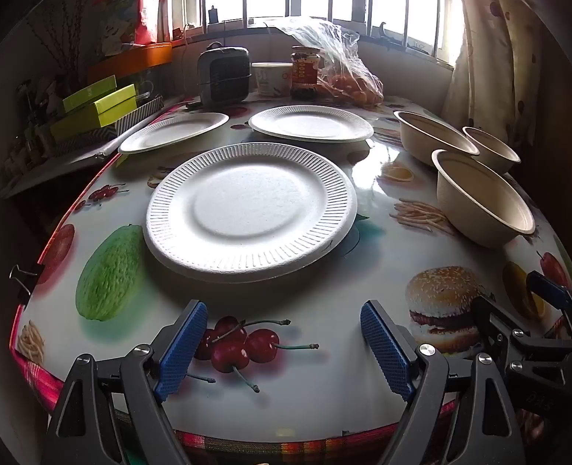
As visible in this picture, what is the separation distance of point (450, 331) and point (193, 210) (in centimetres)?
21.0

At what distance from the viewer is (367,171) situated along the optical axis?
0.23 metres

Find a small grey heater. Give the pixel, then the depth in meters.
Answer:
[224, 75], 0.371 meters

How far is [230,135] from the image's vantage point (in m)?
0.29

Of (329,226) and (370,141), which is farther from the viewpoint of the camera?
(370,141)

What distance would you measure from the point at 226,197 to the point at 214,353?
0.416ft

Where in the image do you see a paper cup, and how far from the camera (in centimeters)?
(271, 79), 45.7 centimeters

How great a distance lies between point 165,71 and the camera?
1.794 ft

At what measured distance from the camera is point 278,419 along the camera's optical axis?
0.259 feet

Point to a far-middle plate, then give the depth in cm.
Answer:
(311,123), 31.6 cm

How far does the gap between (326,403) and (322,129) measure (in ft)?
1.03

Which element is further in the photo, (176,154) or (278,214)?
(176,154)

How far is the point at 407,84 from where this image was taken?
0.62 meters

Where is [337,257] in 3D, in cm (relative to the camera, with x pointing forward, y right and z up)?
(14.7, 3.4, -1.6)

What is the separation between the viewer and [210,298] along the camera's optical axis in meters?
0.12

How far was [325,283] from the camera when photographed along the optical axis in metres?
0.13

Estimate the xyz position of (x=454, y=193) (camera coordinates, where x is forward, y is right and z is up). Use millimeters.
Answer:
(144, 135, 33)

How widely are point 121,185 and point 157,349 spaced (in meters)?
0.23

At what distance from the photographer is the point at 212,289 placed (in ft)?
0.42

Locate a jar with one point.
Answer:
[305, 73]

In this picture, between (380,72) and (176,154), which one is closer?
(176,154)
